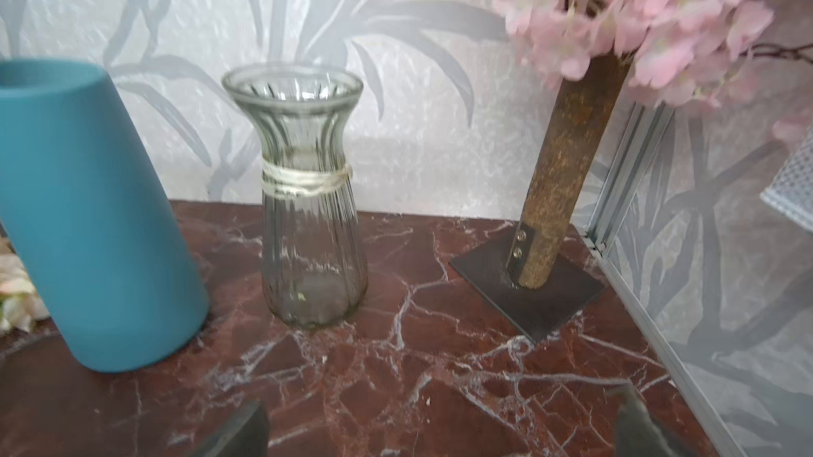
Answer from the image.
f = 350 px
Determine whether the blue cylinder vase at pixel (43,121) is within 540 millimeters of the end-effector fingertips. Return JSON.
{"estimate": true}
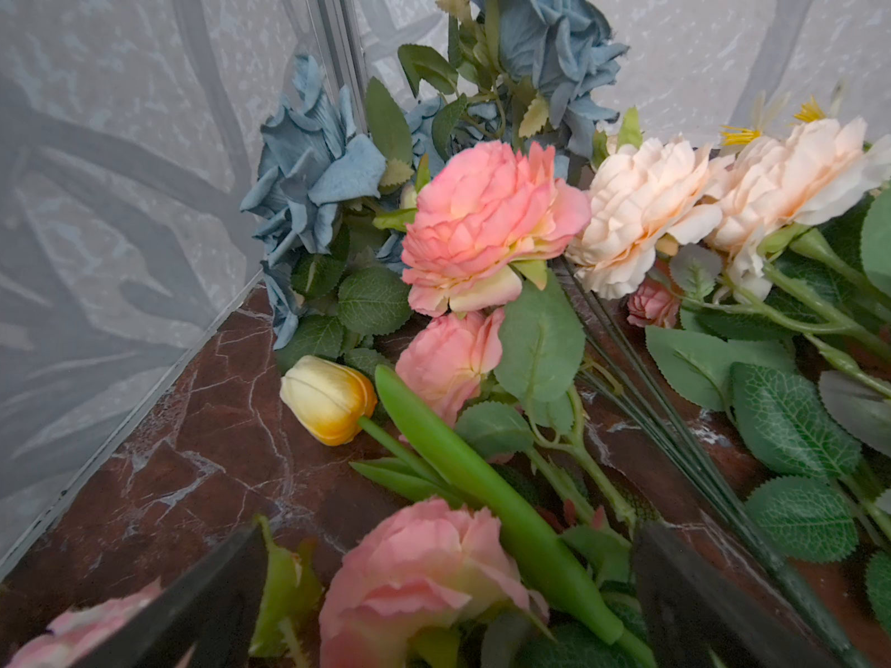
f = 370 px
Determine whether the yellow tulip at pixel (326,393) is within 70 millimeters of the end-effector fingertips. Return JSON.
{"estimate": false}
